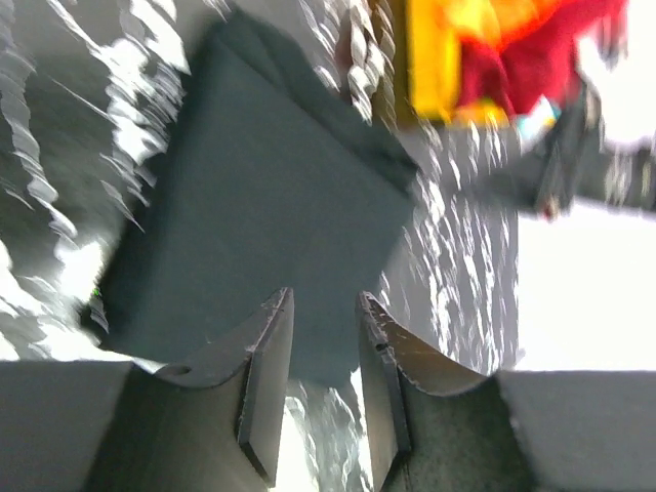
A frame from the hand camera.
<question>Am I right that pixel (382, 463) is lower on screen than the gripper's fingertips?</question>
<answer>Yes.</answer>
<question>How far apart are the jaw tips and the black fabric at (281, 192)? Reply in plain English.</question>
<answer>The black fabric at (281, 192) sits 21.8cm from the gripper's fingertips.</answer>
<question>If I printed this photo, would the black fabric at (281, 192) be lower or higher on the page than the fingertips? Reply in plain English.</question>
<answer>In the photo, the black fabric at (281, 192) appears higher than the fingertips.</answer>
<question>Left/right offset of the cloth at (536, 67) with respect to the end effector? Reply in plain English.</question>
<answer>The lateral offset of the cloth at (536, 67) from the gripper fingertips is 22.4cm to the right.</answer>
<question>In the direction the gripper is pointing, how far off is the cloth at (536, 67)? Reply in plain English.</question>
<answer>Measured along the approach axis, the fingertips are short of the cloth at (536, 67) by 34.9cm.</answer>
